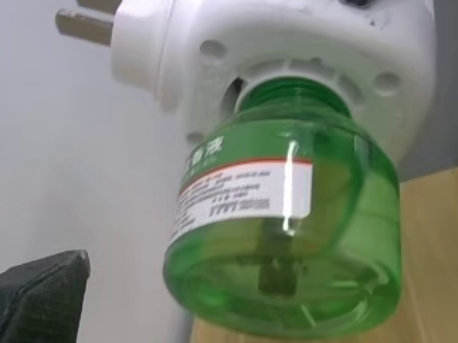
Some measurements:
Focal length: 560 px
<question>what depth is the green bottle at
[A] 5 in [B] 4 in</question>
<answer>B</answer>
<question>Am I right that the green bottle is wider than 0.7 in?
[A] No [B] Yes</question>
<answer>B</answer>
